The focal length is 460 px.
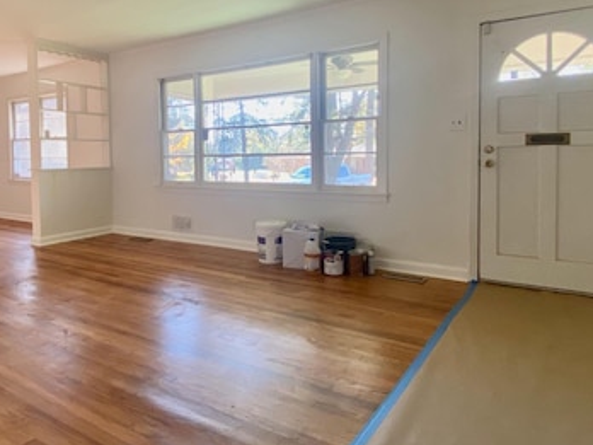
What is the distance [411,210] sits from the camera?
4.06m

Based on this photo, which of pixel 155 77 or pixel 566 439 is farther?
pixel 155 77

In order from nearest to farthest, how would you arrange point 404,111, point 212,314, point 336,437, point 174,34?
point 336,437
point 212,314
point 404,111
point 174,34

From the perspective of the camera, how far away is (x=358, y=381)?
2277mm

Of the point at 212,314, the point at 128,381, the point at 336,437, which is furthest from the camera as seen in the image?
the point at 212,314

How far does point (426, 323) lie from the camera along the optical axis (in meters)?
3.01

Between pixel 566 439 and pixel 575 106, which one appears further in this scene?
pixel 575 106

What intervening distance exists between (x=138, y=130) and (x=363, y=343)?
420 centimetres

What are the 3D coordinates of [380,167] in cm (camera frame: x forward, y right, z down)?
(413, 71, -51)

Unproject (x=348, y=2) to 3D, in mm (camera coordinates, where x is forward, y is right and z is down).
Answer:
(4053, 453, -2024)

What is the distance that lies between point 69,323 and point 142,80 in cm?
359

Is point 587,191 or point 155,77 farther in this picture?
point 155,77

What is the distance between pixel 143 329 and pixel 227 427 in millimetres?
1140

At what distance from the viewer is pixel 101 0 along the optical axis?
373 cm

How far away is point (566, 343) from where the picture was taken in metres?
2.75

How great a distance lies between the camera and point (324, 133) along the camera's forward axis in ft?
14.6

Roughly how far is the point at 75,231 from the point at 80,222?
129 millimetres

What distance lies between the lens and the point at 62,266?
13.9 ft

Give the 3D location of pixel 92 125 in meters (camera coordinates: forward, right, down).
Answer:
(5.85, -2.81, -1.34)

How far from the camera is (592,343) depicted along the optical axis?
275 centimetres

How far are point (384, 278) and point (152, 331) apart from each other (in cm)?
199

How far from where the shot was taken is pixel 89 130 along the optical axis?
586 cm

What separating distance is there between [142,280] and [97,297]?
50cm
